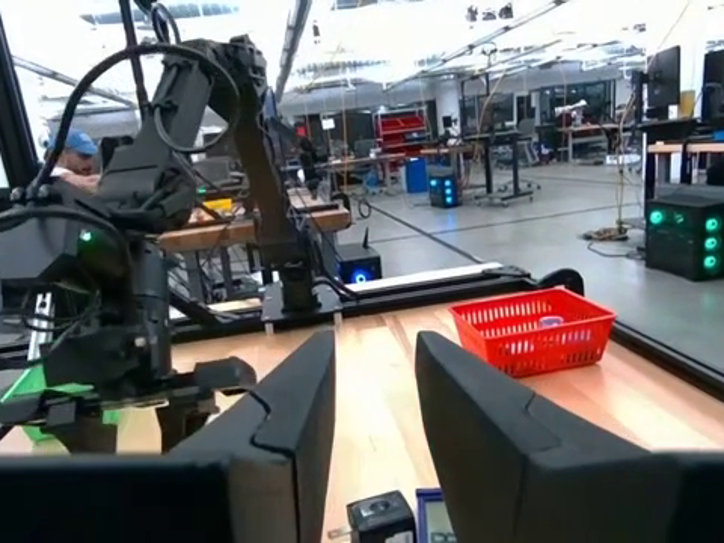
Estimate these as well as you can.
**Question:** What distance is the spot at pixel (x=365, y=133) from the camera at? Tell me briefly.
**Answer:** The depth is 526 cm.

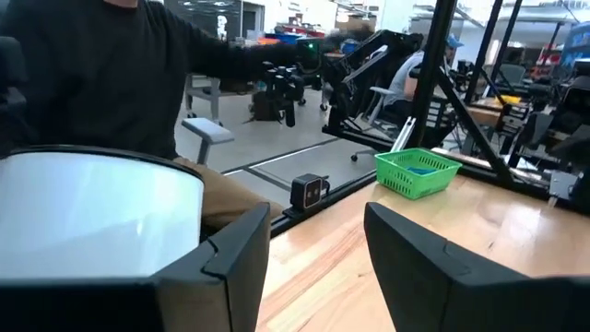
**Question:** What distance is the spot at pixel (x=359, y=265) from the camera at? Tell me briefly.
**Answer:** The depth is 38 cm.

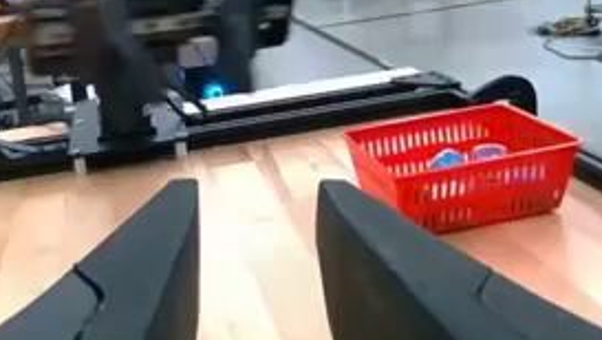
**Question:** What distance is the spot at pixel (x=133, y=204) from the camera at? Tell me briefly.
**Answer:** The depth is 64 cm.

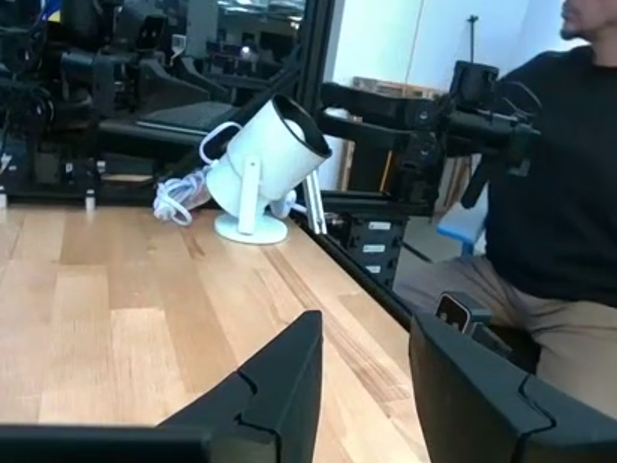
**Question:** What distance is the spot at pixel (x=86, y=255) from the camera at? Tell me briefly.
**Answer:** The depth is 55 cm.

